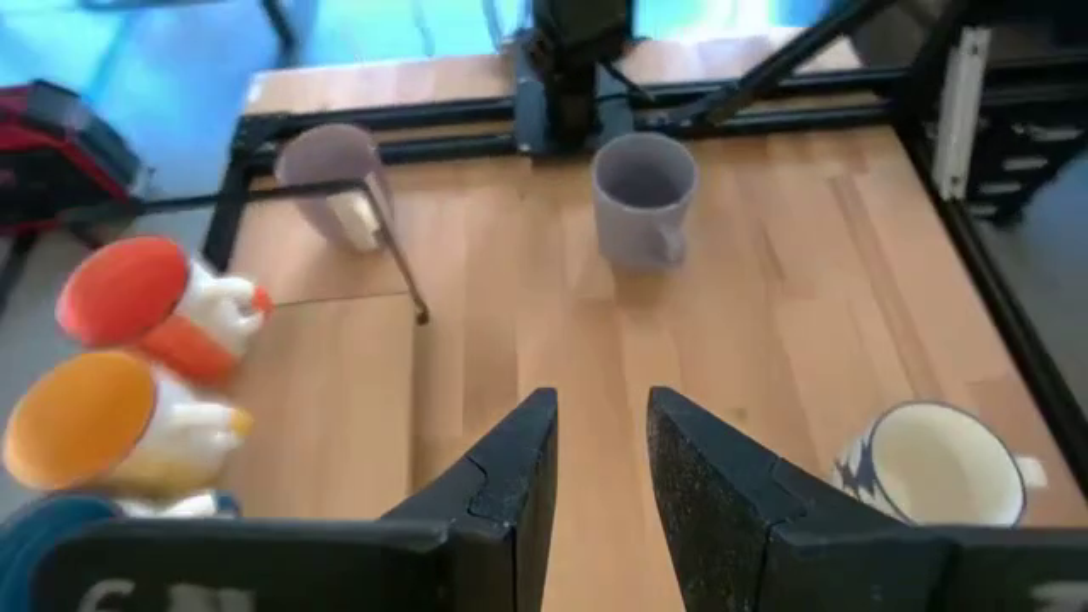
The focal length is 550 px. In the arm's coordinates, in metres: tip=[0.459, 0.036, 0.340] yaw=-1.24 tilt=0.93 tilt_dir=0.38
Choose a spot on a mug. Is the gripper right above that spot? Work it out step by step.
Mug: pixel (927, 466)
Spot straight below the gripper: (593, 597)
Gap right in the picture ≈ 0.208 m
Gap up in the picture ≈ 0.061 m
Picture right, in the arm's axes = (cos(yaw), sin(yaw)) = (cos(-1.24), sin(-1.24)) = (0.325, -0.946)
Picture up, in the arm's axes = (-sin(yaw), cos(yaw)) = (0.946, 0.325)
Move = gap right * picture right + gap up * picture up = 0.208 * (0.325, -0.946) + 0.061 * (0.946, 0.325) = (0.125, -0.177) m
Target = tip + move = (0.459, 0.036) + (0.125, -0.177) = (0.584, -0.141) m
Length of the move = sqrt(0.125^2 + (-0.177)^2) = 0.217 m
Lined up (within 0.02 m)? 0.217 >= 0.02, so no
